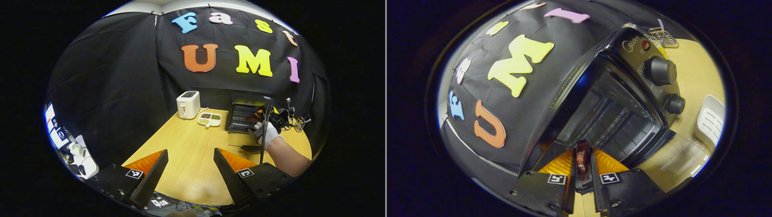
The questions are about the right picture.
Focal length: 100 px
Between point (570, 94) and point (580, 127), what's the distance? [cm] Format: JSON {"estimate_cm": 35.3}
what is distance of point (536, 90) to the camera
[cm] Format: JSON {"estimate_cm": 41.5}
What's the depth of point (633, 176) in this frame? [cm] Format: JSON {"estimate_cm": 4.7}
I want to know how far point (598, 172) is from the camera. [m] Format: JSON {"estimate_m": 0.065}
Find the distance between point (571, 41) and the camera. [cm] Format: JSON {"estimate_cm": 35.9}
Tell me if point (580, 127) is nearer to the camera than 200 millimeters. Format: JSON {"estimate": false}
